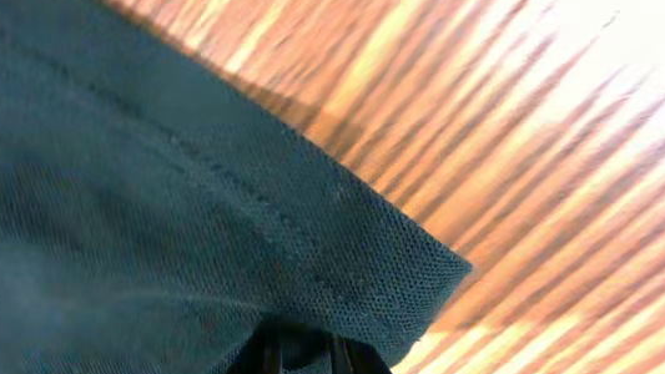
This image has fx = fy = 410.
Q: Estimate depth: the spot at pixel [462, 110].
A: Close to 8 cm.
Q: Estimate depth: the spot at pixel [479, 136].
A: Close to 8 cm.
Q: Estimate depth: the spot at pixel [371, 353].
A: Close to 7 cm.
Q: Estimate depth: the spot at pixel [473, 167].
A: Close to 8 cm.
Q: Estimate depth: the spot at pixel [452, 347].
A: Close to 10 cm.
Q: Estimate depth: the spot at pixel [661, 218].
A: Close to 9 cm.
